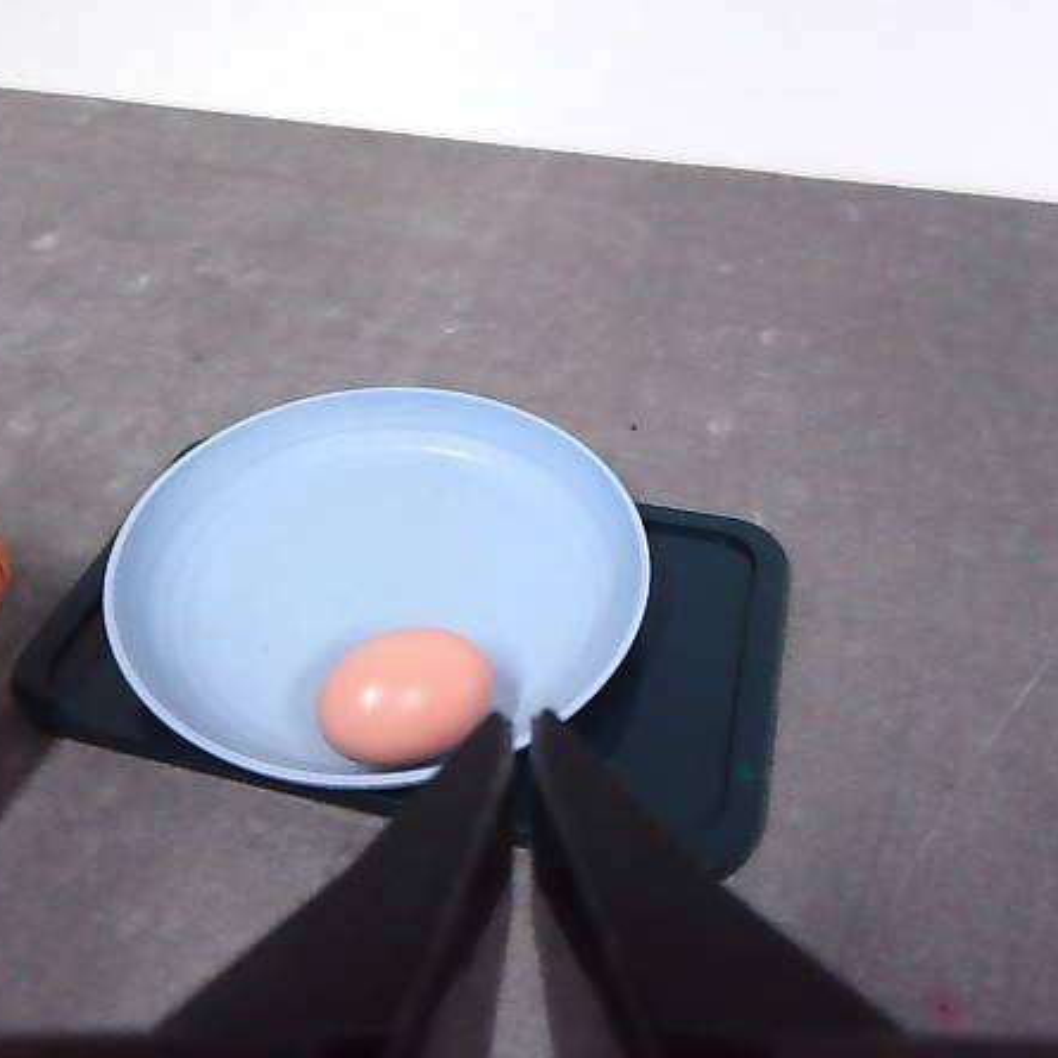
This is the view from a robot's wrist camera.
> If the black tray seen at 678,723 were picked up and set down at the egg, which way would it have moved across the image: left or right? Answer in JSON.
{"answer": "left"}
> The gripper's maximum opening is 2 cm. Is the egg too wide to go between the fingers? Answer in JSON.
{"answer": true}
